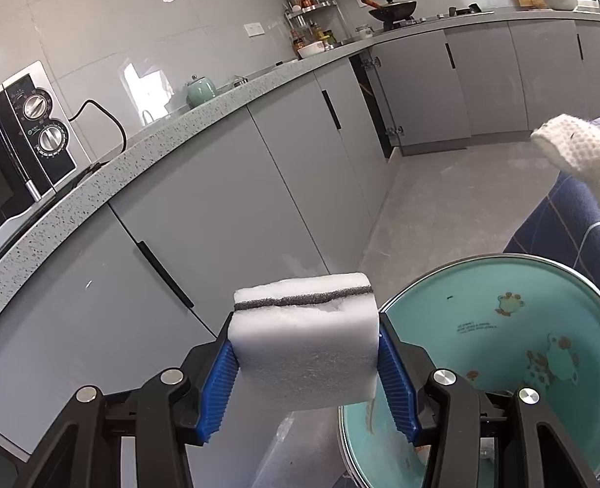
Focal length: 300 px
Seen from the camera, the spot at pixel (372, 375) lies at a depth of 10.8 centimetres.
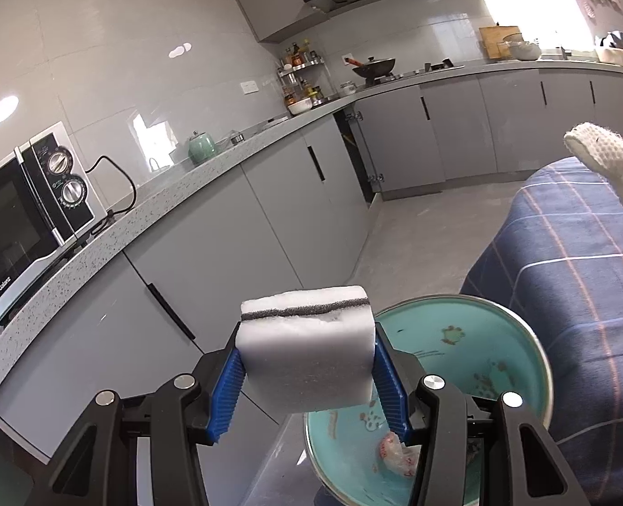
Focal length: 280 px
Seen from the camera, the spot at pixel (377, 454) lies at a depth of 30.4 centimetres.
